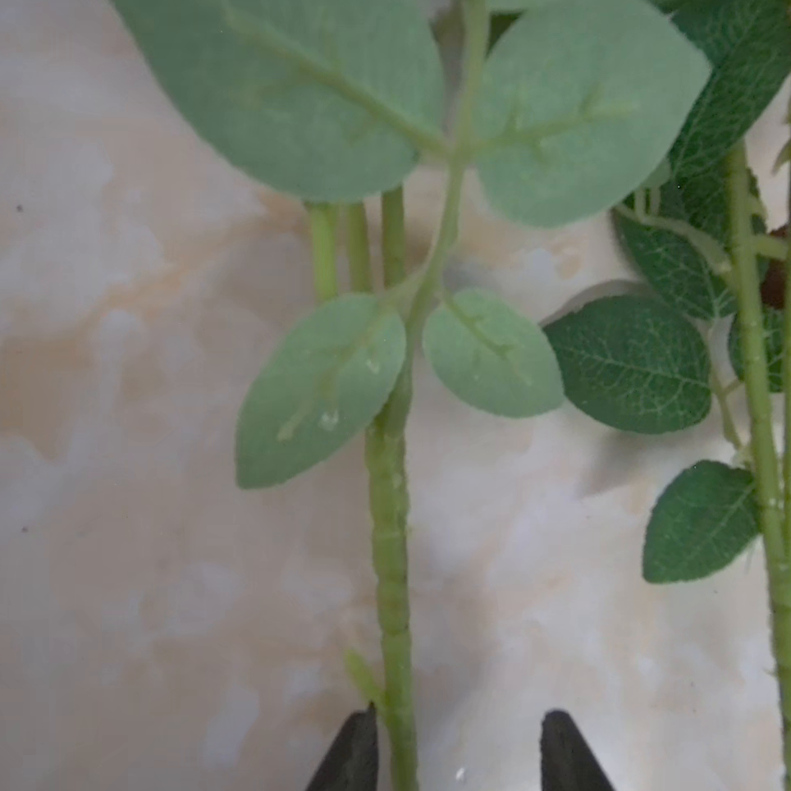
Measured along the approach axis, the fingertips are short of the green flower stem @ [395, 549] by 2.2 cm.
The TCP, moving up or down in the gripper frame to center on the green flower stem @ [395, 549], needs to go 2.2 cm up.
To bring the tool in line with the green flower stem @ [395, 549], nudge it left.
